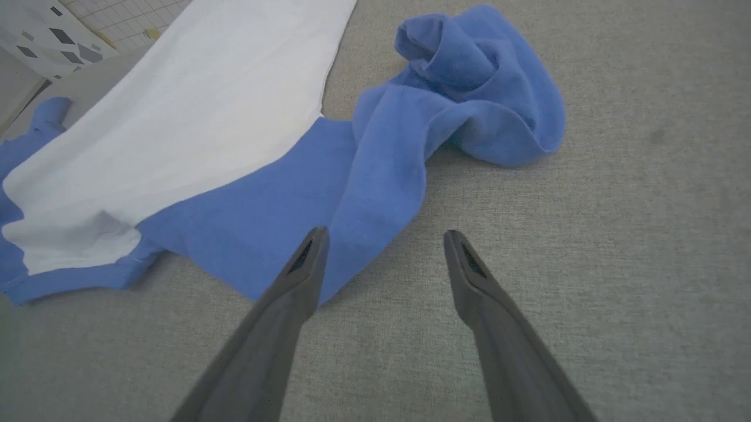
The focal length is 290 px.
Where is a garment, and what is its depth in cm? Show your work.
Location: (259, 214)
Edges: (202, 268), (533, 51)
Apparent size = sqrt((533 - 202)**2 + (268 - 51)**2) = 396 px
Physical size ~ 24.7 cm
Depth = focal length * physical size / apparent size = 290 * 24.7 / 396 = 18.1 cm
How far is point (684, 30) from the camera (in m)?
0.183
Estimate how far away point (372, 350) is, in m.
0.138
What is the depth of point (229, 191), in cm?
20.3
